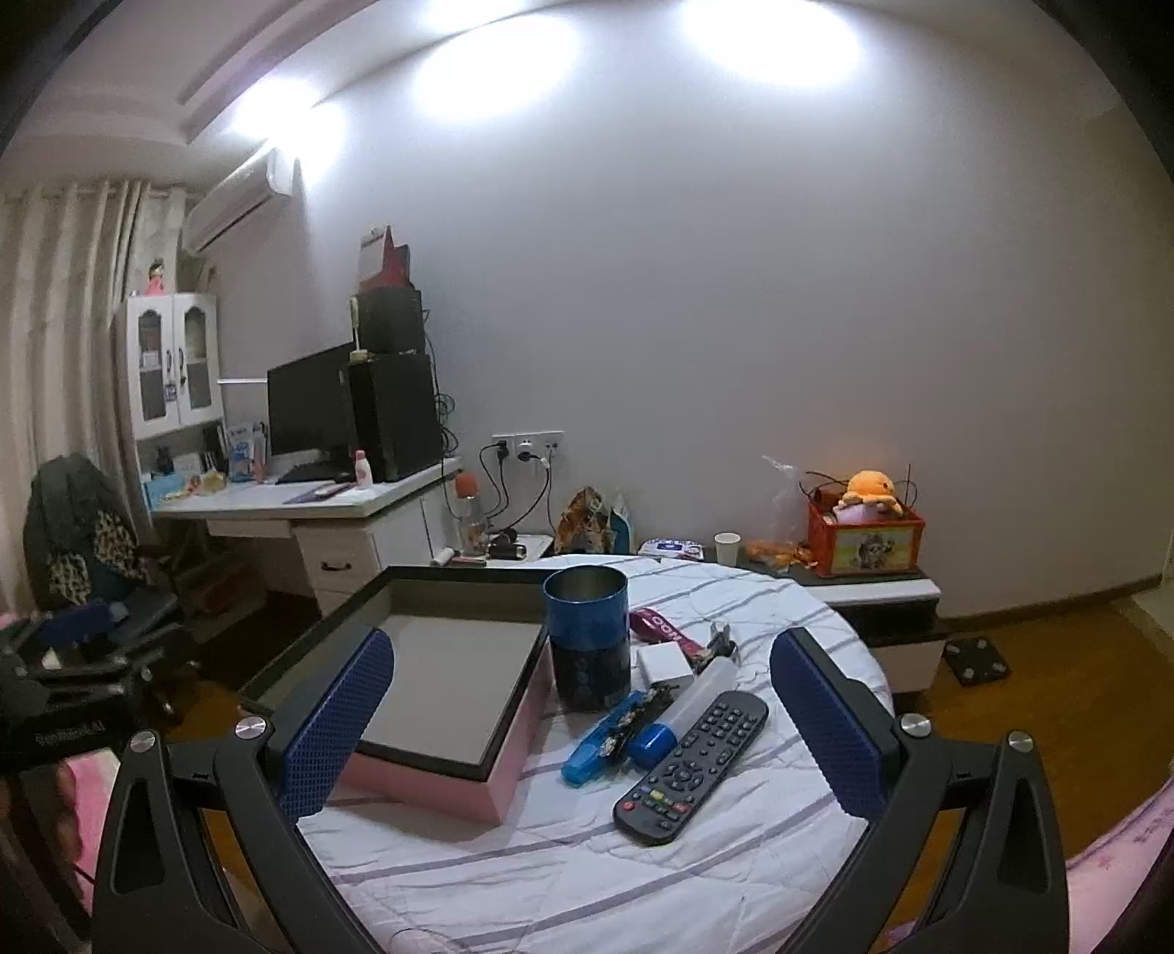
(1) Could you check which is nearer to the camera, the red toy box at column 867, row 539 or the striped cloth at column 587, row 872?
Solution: the striped cloth
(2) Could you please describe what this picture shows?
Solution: The picture shows a room in which a two-jawed gripper is positioned before a cloth-covered round table holding an open box, a cup, a remote control and other small items, with a desk and a computer monitor in the background.
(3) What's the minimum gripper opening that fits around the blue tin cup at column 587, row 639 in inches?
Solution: 2.4in
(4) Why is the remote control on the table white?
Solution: The remote control is not white; it is black or dark grey.
